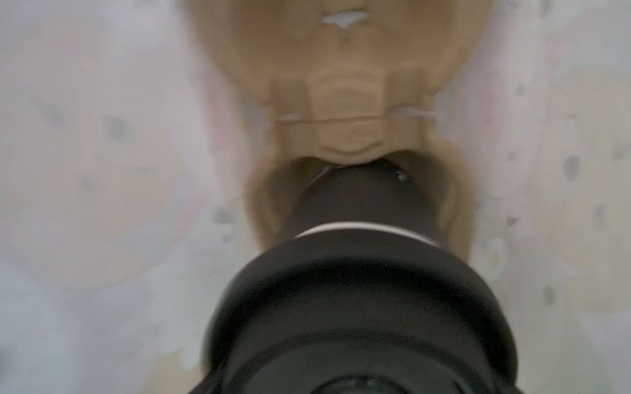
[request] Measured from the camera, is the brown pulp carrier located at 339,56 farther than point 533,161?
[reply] no
